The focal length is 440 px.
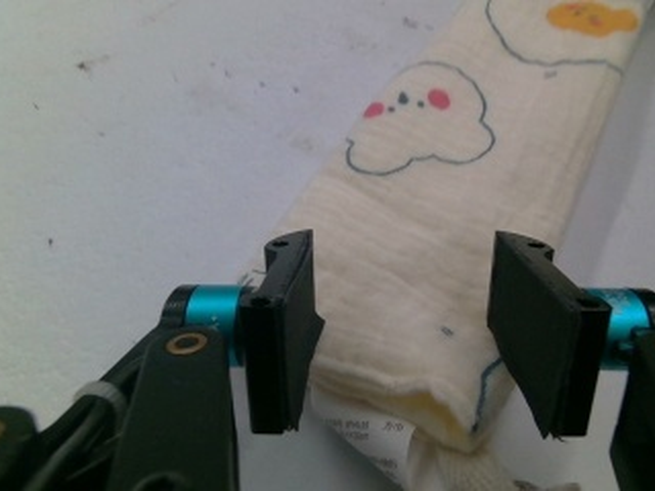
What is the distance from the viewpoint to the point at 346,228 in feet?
0.368

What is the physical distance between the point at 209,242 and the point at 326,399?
7.1cm

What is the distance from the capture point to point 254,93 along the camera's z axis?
18.4 centimetres

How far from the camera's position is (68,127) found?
0.560ft

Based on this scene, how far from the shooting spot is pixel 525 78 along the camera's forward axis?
158mm

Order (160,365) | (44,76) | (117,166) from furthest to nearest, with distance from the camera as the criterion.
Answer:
(44,76) > (117,166) > (160,365)

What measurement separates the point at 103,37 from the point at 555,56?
0.193 m

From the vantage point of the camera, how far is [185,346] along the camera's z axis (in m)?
0.067

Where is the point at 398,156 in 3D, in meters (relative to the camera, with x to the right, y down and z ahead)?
(0.021, -0.026, 0.127)

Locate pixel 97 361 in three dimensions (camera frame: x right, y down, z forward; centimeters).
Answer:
(-6.0, 3.0, 11.9)

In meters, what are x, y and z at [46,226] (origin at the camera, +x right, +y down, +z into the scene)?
(-0.088, -0.006, 0.145)

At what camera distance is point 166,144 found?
0.166 metres

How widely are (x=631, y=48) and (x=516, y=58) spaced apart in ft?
0.175

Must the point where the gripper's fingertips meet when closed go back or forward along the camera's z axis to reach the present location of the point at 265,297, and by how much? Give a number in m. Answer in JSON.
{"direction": "back", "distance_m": 0.039}

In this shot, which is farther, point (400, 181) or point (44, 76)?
point (44, 76)

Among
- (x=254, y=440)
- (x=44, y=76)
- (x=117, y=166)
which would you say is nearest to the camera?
(x=254, y=440)

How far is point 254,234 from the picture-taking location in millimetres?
143

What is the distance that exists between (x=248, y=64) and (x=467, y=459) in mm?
173

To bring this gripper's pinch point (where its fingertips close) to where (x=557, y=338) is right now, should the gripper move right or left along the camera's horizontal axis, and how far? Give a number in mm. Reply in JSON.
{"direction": "right", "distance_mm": 18}

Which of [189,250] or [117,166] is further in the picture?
[117,166]

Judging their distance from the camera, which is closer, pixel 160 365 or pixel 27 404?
pixel 160 365

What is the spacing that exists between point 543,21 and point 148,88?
16.3 cm

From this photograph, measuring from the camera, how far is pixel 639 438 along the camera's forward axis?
0.059 metres

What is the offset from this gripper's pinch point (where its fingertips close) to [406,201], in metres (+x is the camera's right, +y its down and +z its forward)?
(0.002, -0.018, 0.005)

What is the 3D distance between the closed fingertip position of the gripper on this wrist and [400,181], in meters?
0.026

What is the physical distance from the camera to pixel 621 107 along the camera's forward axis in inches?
7.30

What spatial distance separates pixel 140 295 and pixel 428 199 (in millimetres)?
86
